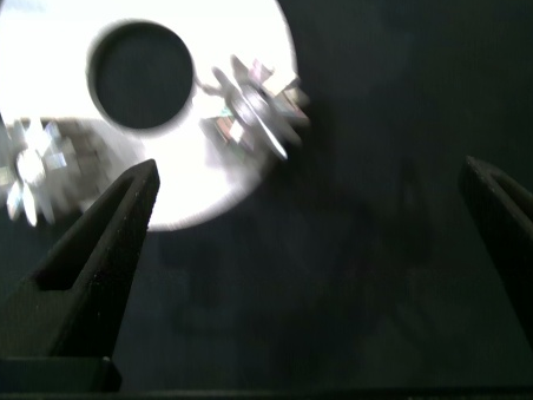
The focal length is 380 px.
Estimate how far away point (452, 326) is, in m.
0.196
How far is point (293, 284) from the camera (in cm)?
19.4
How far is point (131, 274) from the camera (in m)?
0.101
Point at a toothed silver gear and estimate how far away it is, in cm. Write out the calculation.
Pixel: (40, 162)
Endpoints: (40, 119), (40, 212)
Size in the image = 212 - 119 = 93 px
Actual size ≈ 3.7 cm
Distance = focal length · actual size / size in the image = 380 · 3.7 / 93 = 15.1 cm
